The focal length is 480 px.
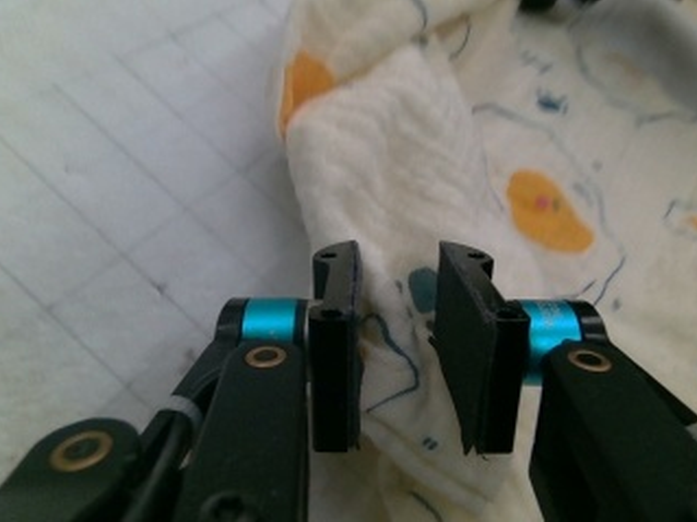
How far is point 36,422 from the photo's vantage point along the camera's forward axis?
0.306 ft

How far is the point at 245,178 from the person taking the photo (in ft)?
0.44

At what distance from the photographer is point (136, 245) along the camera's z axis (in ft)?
0.38

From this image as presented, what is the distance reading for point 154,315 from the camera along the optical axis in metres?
0.11

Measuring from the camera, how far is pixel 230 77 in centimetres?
14.9

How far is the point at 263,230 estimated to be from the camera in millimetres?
130

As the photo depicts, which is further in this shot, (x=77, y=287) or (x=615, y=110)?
(x=615, y=110)

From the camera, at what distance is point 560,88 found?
0.709 ft

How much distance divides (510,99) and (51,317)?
174mm

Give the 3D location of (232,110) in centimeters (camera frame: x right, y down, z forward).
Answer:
(-3.5, -4.6, 14.4)

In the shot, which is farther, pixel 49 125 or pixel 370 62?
pixel 370 62

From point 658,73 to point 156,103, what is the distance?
0.27 m

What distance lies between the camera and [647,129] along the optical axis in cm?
22.8

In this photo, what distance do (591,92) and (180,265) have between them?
0.683ft

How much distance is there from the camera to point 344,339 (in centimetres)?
7.5

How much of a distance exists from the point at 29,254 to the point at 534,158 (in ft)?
0.54

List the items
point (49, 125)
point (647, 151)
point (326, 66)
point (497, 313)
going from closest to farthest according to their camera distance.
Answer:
1. point (497, 313)
2. point (49, 125)
3. point (326, 66)
4. point (647, 151)

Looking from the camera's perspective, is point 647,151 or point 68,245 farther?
point 647,151

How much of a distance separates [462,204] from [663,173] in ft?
0.44

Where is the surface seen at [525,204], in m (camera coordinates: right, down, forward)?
(0.063, -0.020, 0.168)

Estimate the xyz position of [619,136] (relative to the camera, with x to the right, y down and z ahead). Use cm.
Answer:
(12.4, -5.7, 21.5)

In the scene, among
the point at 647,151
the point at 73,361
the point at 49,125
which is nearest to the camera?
the point at 73,361

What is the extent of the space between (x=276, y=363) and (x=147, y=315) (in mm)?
54
